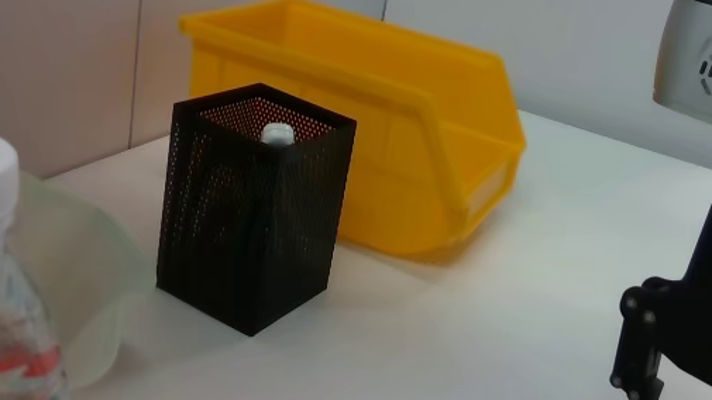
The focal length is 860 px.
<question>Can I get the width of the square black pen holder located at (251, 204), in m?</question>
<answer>About 0.099 m.</answer>
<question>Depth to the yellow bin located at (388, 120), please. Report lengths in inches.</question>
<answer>About 20.7 in.</answer>
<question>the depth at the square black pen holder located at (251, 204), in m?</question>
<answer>About 0.434 m.</answer>
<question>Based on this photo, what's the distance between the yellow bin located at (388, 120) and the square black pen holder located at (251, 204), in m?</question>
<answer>About 0.123 m.</answer>
